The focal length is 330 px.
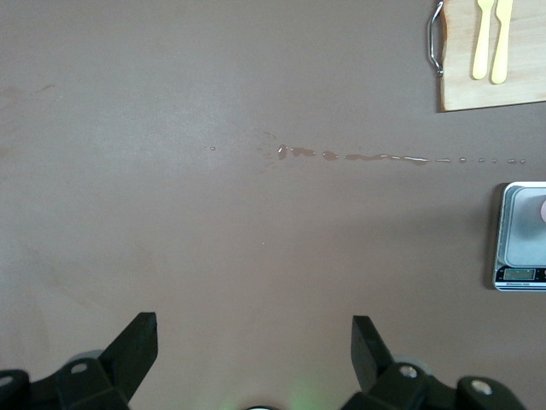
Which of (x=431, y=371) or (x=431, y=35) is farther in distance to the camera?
(x=431, y=371)

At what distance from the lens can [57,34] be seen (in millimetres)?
579

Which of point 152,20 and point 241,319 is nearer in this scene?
point 152,20

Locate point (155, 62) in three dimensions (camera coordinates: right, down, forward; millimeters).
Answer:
(-212, -258, 581)

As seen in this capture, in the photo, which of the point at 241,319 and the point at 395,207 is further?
the point at 241,319

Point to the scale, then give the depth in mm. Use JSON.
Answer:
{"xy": [523, 248], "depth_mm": 573}

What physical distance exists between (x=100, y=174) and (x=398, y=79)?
1.874ft

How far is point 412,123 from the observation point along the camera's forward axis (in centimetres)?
58.0

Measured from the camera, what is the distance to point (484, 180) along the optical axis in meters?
0.59

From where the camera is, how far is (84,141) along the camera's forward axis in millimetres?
613

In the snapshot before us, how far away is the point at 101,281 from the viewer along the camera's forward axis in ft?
2.18

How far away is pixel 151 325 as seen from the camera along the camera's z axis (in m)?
0.15

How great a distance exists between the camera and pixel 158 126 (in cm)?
60.2

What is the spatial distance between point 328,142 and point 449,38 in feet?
0.84

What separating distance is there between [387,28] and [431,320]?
21.46 inches

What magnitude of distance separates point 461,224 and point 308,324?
349 mm

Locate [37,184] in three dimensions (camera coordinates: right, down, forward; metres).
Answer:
(-0.461, -0.046, 0.634)

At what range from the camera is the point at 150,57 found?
0.58 m
